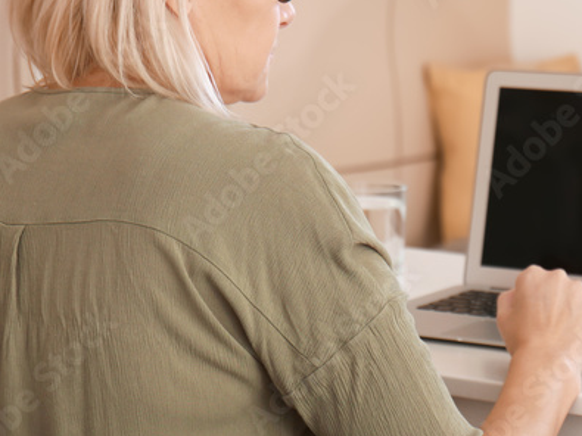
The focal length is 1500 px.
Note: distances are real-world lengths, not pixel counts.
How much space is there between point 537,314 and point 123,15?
538 mm

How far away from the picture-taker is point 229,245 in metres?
1.21

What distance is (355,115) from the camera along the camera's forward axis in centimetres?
375

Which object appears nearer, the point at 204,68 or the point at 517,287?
the point at 204,68

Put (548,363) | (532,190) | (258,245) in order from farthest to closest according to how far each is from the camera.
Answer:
(532,190) → (548,363) → (258,245)

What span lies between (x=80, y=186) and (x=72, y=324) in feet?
0.38

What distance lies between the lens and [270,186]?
1.21m

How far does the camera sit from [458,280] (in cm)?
209

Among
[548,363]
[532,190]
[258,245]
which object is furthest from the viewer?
[532,190]

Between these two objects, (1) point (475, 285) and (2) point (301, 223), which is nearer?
(2) point (301, 223)

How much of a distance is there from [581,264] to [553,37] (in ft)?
7.59

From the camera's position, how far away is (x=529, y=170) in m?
1.93

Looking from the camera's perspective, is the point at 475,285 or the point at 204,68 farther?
the point at 475,285

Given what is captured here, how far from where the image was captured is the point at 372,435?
4.01ft

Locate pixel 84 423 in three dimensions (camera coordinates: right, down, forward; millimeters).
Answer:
(-168, 168, 1256)

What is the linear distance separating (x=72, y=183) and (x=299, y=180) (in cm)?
20

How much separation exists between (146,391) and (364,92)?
8.49 ft

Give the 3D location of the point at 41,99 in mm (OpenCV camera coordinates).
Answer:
(-222, -106, 1361)

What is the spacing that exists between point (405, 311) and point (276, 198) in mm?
143

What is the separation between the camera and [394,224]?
6.63ft

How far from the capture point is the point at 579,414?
4.96ft

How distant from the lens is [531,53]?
4157 mm

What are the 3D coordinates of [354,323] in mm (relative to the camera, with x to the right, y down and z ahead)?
(51, 84, 1207)
